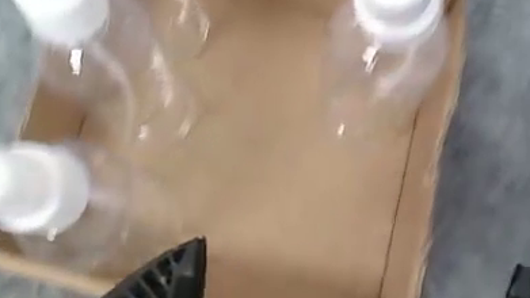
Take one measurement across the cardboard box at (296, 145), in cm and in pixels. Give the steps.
Physical size ≈ 11.0 cm
Edge pixels: (197, 126), (437, 172)
Size in pixels = √((437 − 197)² + (172 − 126)²) = 244 px
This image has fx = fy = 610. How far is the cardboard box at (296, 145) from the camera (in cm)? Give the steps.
Distance = focal length × physical size / size in pixels = 610 × 11.0 / 244 = 27.5 cm
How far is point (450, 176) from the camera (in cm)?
27.3
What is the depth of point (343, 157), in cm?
27.7
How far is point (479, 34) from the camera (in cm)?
28.5
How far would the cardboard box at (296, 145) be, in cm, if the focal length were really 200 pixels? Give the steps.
Distance = focal length × physical size / size in pixels = 200 × 11.0 / 244 = 9.0 cm
